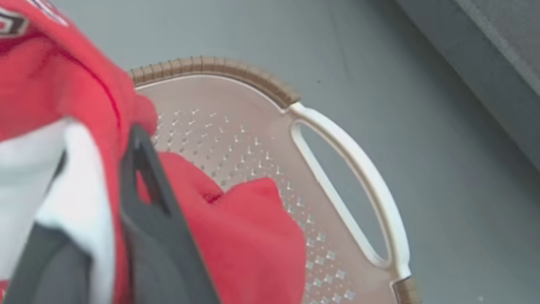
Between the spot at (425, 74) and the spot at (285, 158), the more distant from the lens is the spot at (425, 74).
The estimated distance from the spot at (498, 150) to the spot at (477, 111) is 4.3 cm.
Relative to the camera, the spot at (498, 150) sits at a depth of 54.6 cm.
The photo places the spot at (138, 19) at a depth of 49.6 cm.
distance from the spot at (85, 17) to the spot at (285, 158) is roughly 27.8 cm
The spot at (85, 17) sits 47.9 cm from the camera.
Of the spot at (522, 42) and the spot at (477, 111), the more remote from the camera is the spot at (477, 111).
